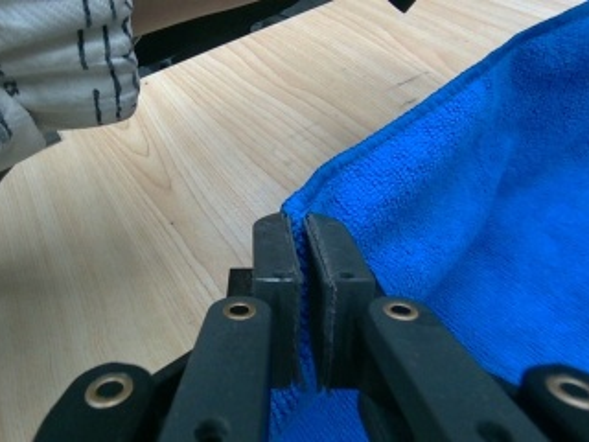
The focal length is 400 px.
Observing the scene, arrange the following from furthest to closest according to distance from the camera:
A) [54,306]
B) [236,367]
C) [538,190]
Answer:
[538,190]
[54,306]
[236,367]

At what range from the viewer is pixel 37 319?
193 mm

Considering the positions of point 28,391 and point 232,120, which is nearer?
point 28,391

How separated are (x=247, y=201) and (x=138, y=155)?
0.305ft

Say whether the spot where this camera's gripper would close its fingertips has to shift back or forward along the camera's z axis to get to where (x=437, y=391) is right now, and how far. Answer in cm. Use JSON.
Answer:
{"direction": "back", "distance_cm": 6.0}

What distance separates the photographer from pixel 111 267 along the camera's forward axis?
0.211m

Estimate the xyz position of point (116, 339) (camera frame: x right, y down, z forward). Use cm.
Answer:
(-8.5, 5.7, 18.5)

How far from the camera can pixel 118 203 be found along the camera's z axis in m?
0.242

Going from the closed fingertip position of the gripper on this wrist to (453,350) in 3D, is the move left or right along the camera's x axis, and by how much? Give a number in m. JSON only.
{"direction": "right", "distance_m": 0.025}

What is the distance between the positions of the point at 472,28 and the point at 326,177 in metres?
0.291

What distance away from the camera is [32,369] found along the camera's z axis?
0.177 m

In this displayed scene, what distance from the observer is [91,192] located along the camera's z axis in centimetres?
25.0

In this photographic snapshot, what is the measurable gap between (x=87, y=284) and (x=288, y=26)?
293mm

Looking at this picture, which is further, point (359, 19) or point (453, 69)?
point (359, 19)

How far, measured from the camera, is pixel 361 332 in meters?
0.074

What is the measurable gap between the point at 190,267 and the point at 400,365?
0.166 m

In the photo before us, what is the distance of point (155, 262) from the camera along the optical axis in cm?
21.2

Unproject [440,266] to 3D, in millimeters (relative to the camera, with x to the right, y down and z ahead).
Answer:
(59, 18, 167)

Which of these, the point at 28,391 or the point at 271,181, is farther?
the point at 271,181

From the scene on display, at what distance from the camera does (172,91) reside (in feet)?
1.041

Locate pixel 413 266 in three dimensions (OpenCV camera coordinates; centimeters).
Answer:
(4.5, 1.7, 15.8)

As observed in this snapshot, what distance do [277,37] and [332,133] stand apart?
0.146 m

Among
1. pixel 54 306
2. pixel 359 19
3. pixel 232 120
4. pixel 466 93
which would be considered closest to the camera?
pixel 466 93

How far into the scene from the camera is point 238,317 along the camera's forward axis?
0.223ft

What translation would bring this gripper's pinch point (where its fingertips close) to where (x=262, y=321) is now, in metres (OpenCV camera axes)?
(-0.005, 0.010, -0.045)

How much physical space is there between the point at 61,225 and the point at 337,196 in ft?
0.606

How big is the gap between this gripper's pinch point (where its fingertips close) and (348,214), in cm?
2.9
